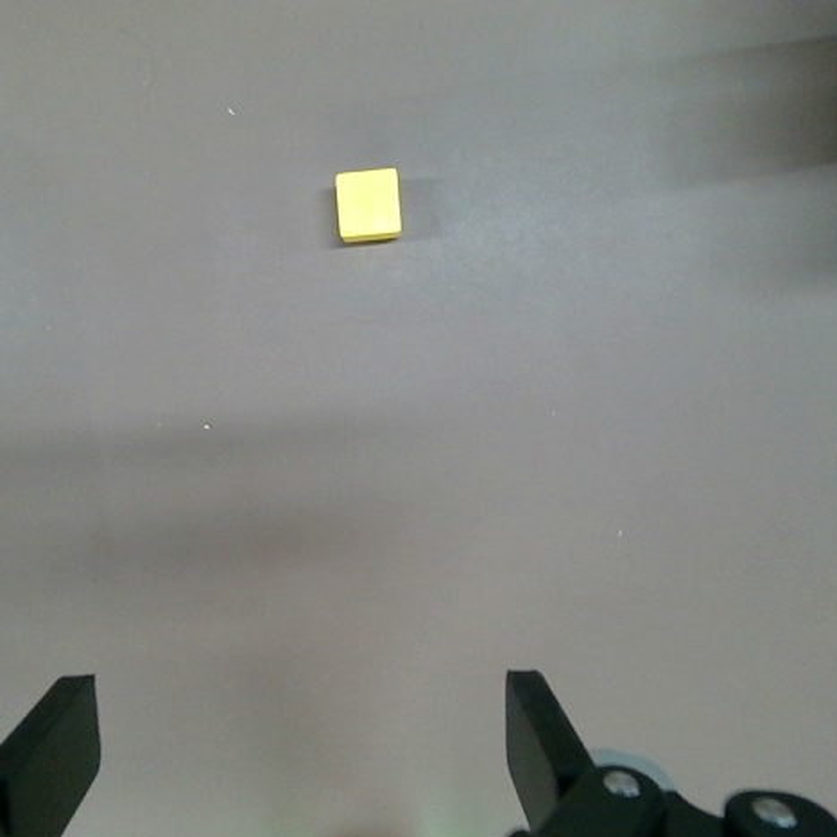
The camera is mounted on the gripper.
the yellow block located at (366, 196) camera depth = 55.4 centimeters.
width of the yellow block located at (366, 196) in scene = 4.9 centimeters.
